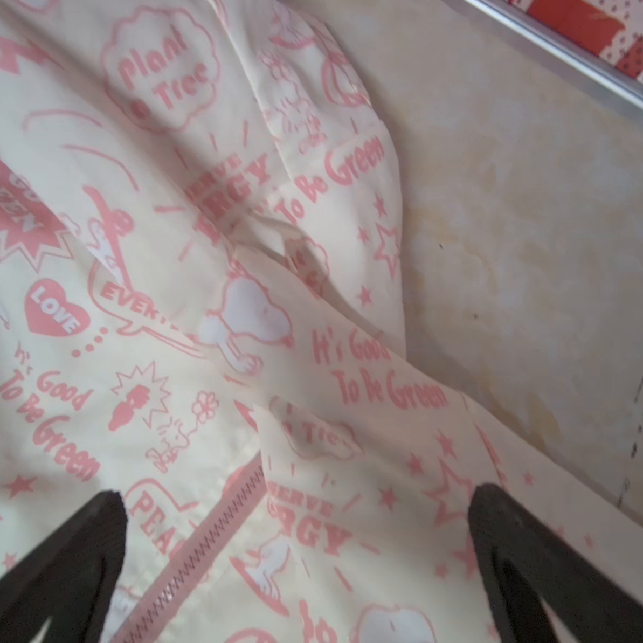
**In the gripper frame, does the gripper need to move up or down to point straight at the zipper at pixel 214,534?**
down

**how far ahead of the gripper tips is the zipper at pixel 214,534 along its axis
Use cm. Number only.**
5.5

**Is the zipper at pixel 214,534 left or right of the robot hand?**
left

